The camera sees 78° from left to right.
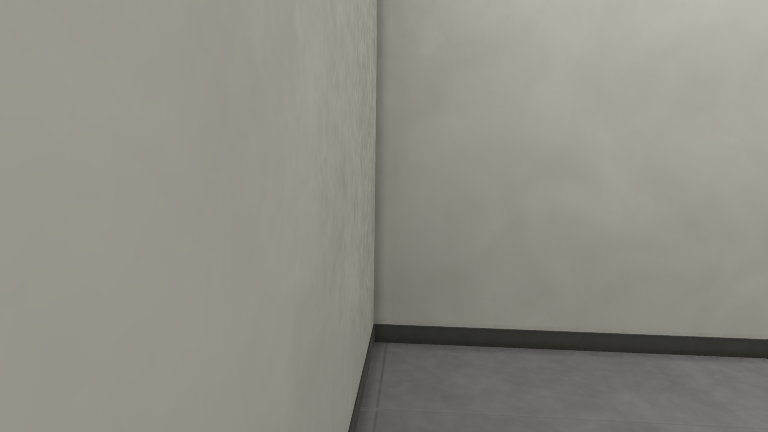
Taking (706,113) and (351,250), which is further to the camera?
(706,113)

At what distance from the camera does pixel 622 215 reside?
164.9 centimetres

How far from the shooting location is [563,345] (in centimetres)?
172.9

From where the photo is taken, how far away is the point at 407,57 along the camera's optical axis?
161.6 cm

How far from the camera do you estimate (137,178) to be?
0.246 m

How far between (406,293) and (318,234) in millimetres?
1077

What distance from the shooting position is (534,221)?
5.487 feet

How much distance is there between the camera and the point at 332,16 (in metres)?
0.783

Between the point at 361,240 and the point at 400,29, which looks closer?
the point at 361,240

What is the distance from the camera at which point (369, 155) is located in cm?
146.1

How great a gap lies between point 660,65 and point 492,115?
56.0cm

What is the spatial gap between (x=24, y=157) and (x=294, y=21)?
1.389 feet

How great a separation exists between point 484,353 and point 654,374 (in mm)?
543

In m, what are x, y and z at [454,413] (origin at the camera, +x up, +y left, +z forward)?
(-0.544, -0.194, 1.317)

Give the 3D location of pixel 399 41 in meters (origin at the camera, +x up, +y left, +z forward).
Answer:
(0.587, -0.052, 1.610)

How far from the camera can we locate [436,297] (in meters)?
1.739

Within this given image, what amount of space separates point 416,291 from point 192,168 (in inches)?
58.51

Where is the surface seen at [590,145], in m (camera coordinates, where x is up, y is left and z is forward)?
(0.239, -0.699, 1.620)

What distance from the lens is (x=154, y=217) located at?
0.861ft

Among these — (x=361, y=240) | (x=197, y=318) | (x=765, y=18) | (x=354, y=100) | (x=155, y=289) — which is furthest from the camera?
(x=765, y=18)

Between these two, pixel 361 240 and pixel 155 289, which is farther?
pixel 361 240

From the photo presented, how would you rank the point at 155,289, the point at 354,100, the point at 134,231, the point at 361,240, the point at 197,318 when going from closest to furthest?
the point at 134,231 < the point at 155,289 < the point at 197,318 < the point at 354,100 < the point at 361,240

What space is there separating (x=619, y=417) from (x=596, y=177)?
761 mm
